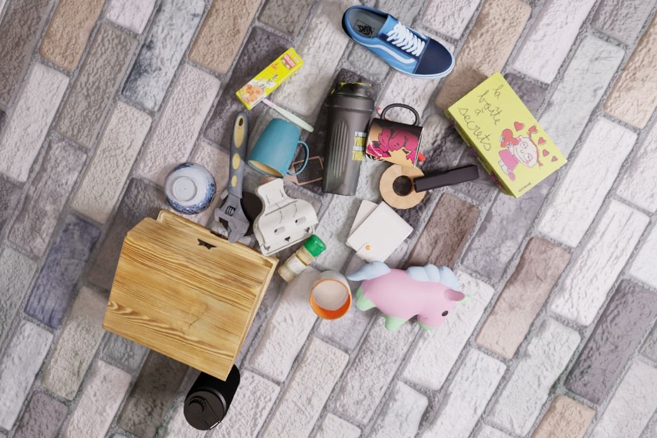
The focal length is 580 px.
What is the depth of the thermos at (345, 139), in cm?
116.6
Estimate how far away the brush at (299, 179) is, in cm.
121.6
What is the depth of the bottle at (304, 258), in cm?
121.5
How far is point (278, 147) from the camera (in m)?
1.141
